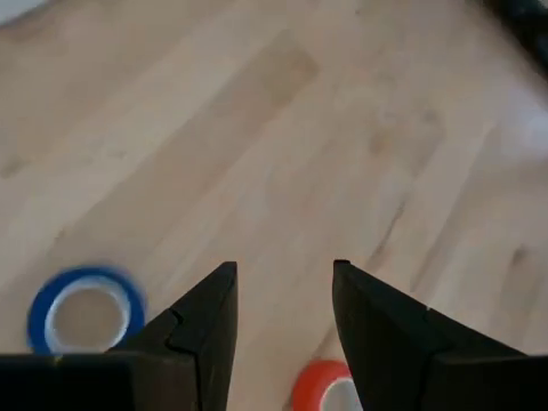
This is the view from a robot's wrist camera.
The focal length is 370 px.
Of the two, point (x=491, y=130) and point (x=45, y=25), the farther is point (x=491, y=130).
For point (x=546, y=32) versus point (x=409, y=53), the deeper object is point (x=546, y=32).
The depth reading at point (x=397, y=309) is 7.5cm.
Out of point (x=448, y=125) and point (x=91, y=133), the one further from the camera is point (x=448, y=125).
